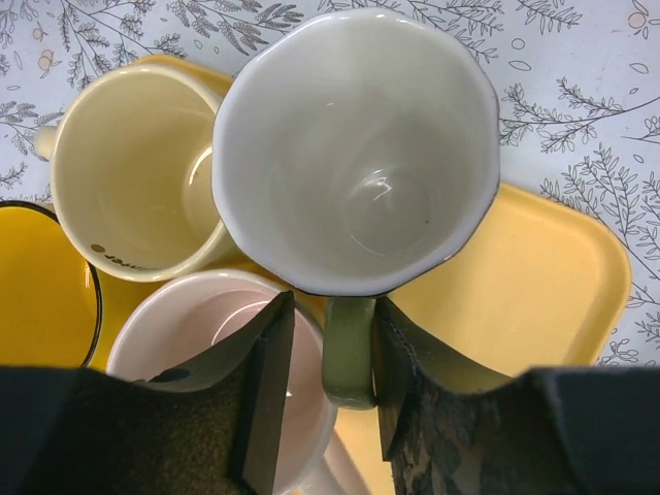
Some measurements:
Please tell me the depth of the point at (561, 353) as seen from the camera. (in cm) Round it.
Roughly 21cm.
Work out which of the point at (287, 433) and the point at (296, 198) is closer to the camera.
The point at (296, 198) is nearer the lens.
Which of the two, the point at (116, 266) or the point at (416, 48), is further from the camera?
Probably the point at (116, 266).
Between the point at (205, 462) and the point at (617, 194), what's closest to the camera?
The point at (205, 462) is in front.
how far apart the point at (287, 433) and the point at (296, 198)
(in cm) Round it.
Estimated: 10cm.
